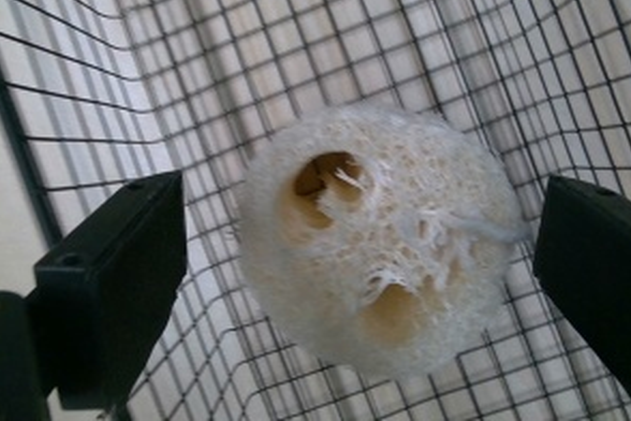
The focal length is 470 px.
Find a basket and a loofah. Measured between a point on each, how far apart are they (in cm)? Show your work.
Basket: at (177, 24), depth ≈ 18.4 cm
Loofah: at (383, 228), depth ≈ 9.9 cm
Gap in the image plane ≈ 9.7 cm
Depth gap = 18.4 − 9.9 = 8.5 cm
Total distance = √(gap in the image plane² + depth gap²) = √(9.7² + 8.5²) = 12.9 cm
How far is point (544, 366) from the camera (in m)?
0.178
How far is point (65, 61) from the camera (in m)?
0.187
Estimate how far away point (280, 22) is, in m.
0.182
